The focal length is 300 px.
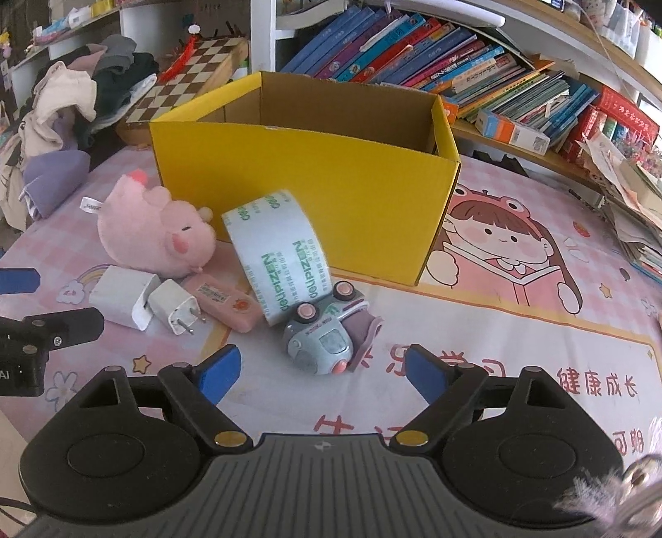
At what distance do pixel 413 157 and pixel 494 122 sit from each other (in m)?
0.41

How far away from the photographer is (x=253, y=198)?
0.23 m

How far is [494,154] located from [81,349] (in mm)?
804

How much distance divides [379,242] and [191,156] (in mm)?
162

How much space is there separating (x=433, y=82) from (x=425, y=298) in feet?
1.49

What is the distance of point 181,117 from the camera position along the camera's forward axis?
23.3cm

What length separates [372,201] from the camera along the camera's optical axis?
205mm

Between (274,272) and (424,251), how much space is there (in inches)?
4.69

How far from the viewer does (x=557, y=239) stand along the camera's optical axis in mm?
328

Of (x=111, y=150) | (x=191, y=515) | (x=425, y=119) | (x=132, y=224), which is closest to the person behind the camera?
(x=191, y=515)

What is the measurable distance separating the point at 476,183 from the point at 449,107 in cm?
16.9

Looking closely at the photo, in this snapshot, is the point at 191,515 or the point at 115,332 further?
the point at 115,332

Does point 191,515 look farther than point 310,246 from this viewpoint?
No

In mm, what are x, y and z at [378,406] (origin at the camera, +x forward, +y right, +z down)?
(184, 38, 84)

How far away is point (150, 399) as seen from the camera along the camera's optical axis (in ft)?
0.25

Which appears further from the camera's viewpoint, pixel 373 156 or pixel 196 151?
pixel 196 151

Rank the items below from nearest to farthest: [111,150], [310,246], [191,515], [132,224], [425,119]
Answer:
[191,515], [310,246], [132,224], [425,119], [111,150]

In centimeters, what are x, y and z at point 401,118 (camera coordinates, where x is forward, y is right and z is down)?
(33.8, 10.0, -19.4)

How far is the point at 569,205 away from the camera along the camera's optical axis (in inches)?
15.83

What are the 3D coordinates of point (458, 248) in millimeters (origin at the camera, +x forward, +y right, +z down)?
(293, 142, -27)

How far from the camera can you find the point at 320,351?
6.86 inches

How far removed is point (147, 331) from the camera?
0.21 metres

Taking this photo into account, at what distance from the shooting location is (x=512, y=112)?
44.9 centimetres
